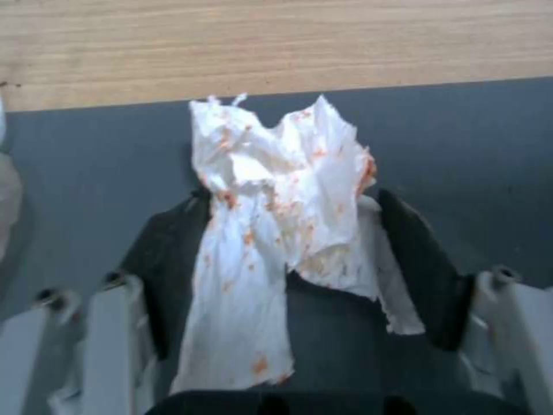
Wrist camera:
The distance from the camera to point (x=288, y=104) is one hundred fifty-four millimetres.
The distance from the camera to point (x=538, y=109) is one hundred sixty-three millimetres.
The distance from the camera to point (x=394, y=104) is one hundred fifty-seven millimetres.
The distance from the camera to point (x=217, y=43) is one hundred seventy-eight millimetres.
